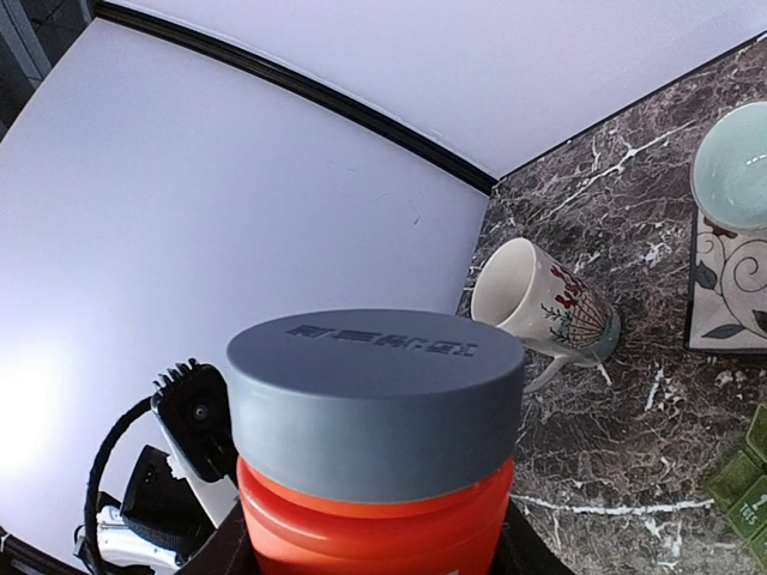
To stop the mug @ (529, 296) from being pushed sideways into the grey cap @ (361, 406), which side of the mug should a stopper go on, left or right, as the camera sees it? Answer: left
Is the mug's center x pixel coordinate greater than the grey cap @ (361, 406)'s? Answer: yes
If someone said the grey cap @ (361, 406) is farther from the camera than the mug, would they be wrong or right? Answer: wrong
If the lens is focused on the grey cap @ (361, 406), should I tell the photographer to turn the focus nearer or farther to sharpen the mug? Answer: farther
